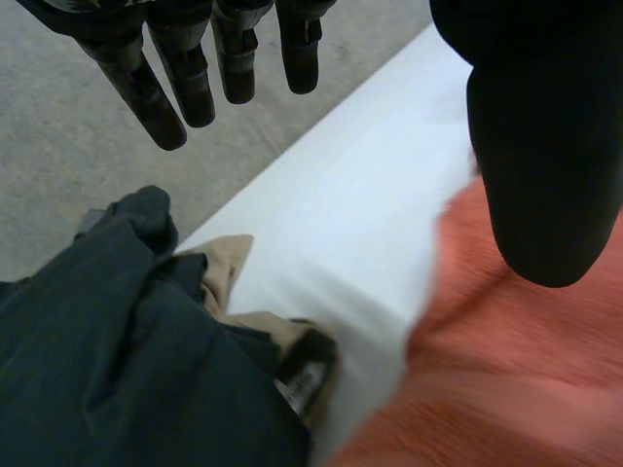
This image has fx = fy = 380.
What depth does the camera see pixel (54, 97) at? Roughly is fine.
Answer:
20 in
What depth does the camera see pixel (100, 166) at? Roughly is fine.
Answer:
22 in
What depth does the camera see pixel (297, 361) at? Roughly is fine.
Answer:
11 in
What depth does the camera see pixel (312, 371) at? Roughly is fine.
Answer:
10 in
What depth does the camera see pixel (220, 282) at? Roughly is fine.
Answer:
16 in
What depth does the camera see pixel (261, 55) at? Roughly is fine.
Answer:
25 in
